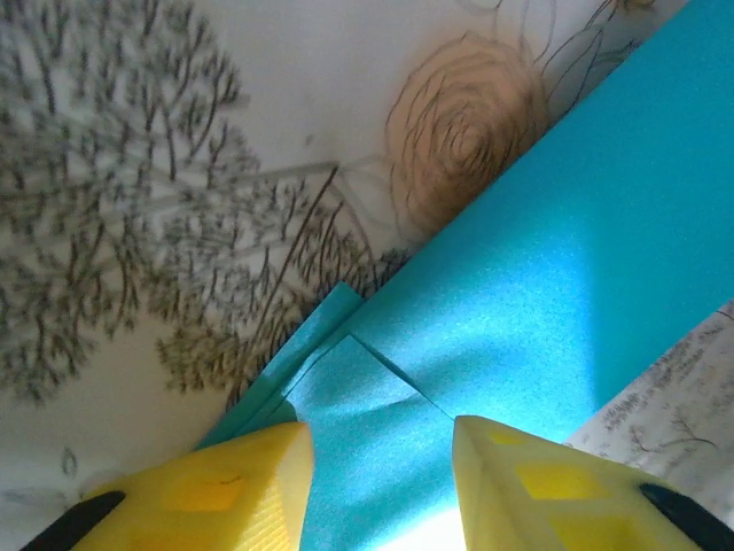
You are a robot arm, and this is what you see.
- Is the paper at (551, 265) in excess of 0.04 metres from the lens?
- yep
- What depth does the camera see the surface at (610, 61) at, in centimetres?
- 9.9 centimetres
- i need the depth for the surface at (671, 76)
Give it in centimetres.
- 9.6 centimetres
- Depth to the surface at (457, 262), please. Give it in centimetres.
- 9.3 centimetres
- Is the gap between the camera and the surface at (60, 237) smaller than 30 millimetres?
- nope
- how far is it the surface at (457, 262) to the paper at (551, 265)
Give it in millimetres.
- 26 millimetres
